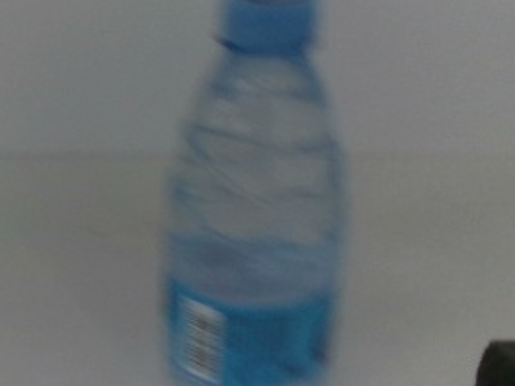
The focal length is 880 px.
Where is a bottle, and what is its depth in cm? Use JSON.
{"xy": [256, 182], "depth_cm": 29.1}
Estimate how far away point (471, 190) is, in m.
0.51
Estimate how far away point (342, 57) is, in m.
0.51
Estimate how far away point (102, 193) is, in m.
0.51
